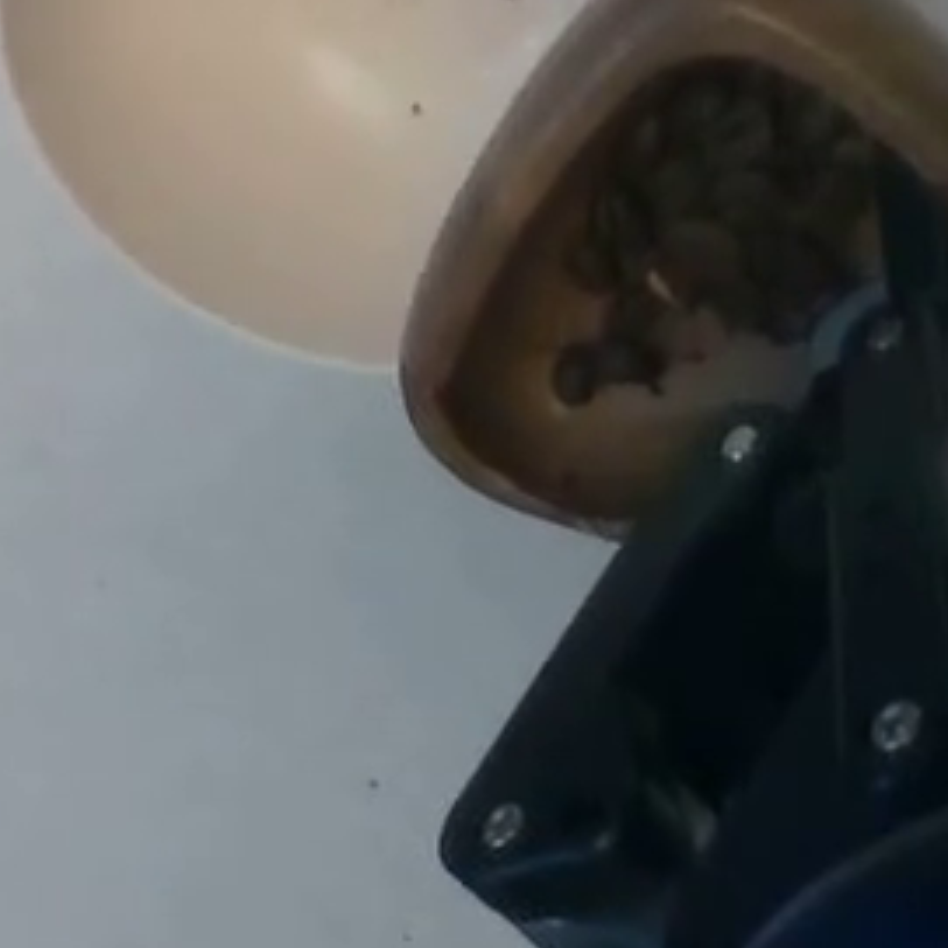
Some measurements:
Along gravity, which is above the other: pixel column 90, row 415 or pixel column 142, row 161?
Pixel column 142, row 161 is higher.
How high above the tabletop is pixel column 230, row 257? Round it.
Its height is 4 centimeters.
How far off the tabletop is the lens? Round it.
It's 36 centimeters up.
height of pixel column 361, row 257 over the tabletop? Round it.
It's 3 centimeters up.
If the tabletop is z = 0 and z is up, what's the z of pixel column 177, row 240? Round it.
Its height is 5 centimeters.
